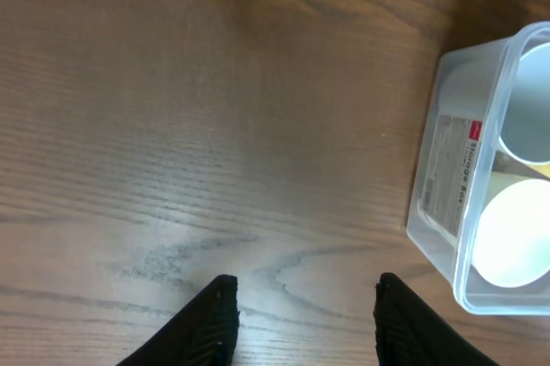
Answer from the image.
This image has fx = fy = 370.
| side offset from the fingertips to the container at (439,184) | right 10.5 centimeters |
| approach-axis distance from the fingertips to the container at (439,184) | 16.9 centimeters |
